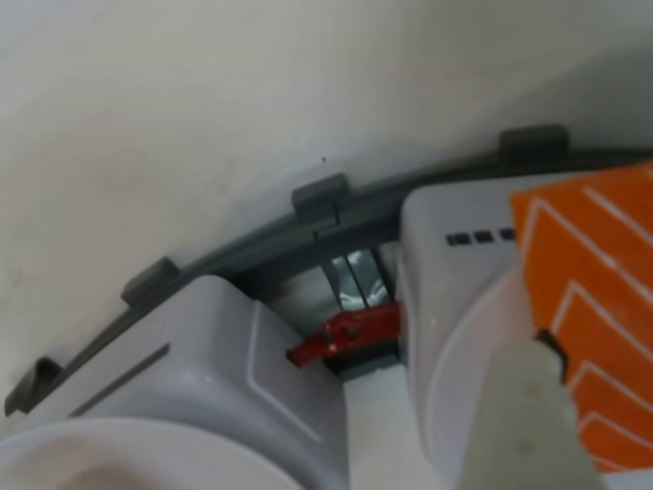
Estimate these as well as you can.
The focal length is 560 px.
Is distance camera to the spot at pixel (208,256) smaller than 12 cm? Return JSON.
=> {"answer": false}
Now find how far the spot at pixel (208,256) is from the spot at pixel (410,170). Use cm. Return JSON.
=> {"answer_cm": 6}
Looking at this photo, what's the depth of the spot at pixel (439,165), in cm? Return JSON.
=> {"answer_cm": 14}
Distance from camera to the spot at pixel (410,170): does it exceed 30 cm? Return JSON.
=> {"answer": false}
